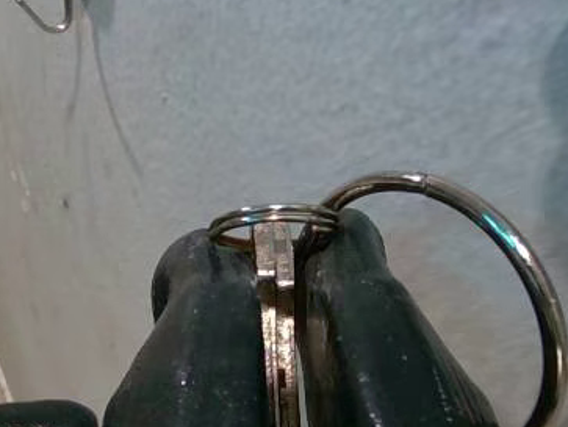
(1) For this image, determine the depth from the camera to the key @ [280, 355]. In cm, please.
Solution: Approximately 8.1 cm
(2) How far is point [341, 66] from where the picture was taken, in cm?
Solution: Approximately 12.1 cm
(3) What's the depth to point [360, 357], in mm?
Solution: Approximately 66 mm
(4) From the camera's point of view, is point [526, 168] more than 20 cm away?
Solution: Nope
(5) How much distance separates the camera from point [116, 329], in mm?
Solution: Approximately 322 mm
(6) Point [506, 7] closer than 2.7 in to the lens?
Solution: Nope
